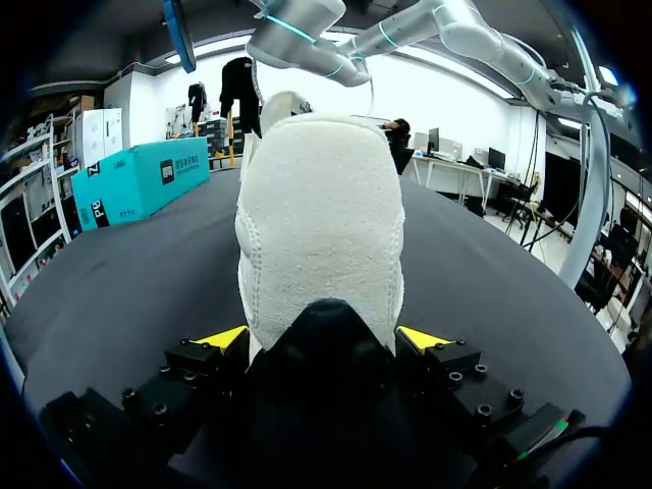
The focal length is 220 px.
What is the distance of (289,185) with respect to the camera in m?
0.068

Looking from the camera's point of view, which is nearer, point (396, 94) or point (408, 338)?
point (408, 338)

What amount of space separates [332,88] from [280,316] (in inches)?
131.76

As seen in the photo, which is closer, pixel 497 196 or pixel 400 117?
pixel 400 117

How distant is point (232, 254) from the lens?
21.6cm

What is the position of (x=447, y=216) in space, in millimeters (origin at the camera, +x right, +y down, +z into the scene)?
(224, -60, 342)

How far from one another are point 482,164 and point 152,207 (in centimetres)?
470.3

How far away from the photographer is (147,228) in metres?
0.280

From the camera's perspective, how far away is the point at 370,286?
73mm

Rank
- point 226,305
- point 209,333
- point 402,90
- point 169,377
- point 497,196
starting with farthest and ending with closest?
point 497,196, point 402,90, point 226,305, point 209,333, point 169,377

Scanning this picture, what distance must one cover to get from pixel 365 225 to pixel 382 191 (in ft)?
0.046

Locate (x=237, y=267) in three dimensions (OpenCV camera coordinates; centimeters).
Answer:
(-8.3, 1.7, 19.6)

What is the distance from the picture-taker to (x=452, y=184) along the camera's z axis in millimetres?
3352

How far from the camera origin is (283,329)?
7.4cm

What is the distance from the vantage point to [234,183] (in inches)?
21.63

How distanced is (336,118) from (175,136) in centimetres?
380.7

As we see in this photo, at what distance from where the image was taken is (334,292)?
0.072 metres
